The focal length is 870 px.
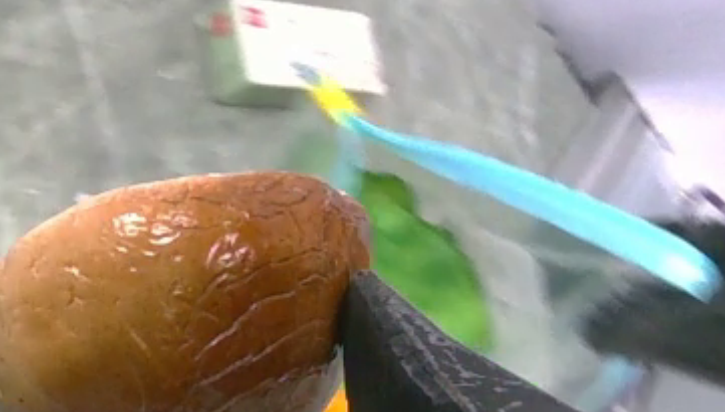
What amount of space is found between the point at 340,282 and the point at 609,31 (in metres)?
0.764

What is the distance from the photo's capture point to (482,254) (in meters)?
0.312

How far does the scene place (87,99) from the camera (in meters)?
0.451

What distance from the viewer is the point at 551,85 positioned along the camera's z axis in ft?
2.586

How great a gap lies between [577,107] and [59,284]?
2.409 feet

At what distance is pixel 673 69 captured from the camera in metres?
0.838

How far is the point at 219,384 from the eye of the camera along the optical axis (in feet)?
0.399

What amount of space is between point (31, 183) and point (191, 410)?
330mm

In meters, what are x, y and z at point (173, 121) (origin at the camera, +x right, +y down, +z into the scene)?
(-0.109, -0.048, 0.489)

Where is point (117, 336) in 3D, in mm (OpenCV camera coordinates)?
(-34, 18, 116)

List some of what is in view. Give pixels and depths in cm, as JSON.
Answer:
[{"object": "brown round fruit", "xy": [163, 334], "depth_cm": 11.7}]

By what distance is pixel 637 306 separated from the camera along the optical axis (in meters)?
0.276

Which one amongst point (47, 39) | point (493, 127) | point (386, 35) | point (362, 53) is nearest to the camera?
point (47, 39)

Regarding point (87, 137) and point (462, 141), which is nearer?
point (87, 137)

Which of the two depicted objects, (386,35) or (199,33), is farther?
(386,35)

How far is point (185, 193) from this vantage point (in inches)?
5.05

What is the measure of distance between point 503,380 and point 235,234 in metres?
0.043

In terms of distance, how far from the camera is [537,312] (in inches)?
11.94
